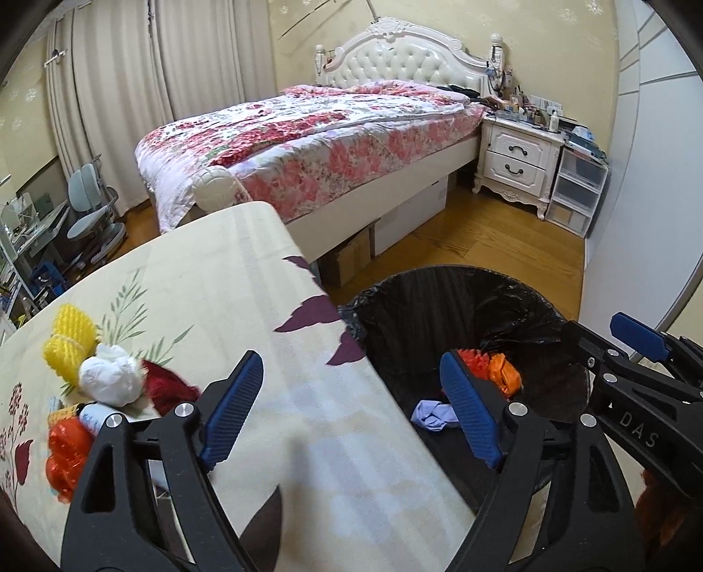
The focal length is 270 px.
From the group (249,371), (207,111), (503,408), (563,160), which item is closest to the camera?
(503,408)

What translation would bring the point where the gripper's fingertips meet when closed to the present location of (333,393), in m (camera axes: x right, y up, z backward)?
(-0.011, -0.028, -0.017)

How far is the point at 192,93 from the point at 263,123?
222.1cm

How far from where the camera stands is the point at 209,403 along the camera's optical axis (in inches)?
3.04

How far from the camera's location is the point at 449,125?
108.8cm

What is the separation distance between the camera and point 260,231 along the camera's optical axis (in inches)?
10.87

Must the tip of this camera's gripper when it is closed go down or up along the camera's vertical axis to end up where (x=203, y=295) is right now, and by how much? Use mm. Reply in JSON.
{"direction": "up", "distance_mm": 25}

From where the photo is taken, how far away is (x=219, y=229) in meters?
0.29

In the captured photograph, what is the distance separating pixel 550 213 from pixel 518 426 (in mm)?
1883

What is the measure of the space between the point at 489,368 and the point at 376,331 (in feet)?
0.50

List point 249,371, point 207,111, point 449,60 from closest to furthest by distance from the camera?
point 249,371, point 449,60, point 207,111

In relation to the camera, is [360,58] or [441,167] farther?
[360,58]

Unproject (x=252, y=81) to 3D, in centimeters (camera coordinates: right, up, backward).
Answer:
(-111.9, 227.3, -226.8)

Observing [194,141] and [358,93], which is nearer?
[194,141]

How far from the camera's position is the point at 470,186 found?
68.08 inches

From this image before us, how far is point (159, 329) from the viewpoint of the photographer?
7.12 inches

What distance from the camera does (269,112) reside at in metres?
1.02

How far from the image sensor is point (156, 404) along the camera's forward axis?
0.12 m

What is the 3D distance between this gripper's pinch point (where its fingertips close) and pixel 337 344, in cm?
4.4

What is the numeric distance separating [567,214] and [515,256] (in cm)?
64.5

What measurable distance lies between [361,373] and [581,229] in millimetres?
1886

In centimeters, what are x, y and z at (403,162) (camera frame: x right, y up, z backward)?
(19.4, 46.8, -95.9)

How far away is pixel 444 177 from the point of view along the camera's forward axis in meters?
1.35

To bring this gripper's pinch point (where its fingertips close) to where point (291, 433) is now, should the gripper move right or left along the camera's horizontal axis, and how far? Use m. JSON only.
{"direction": "left", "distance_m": 0.033}

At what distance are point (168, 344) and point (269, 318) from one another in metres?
0.09

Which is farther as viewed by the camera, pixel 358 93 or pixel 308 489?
pixel 358 93

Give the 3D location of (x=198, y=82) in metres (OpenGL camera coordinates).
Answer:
(-1.551, 2.024, -1.828)
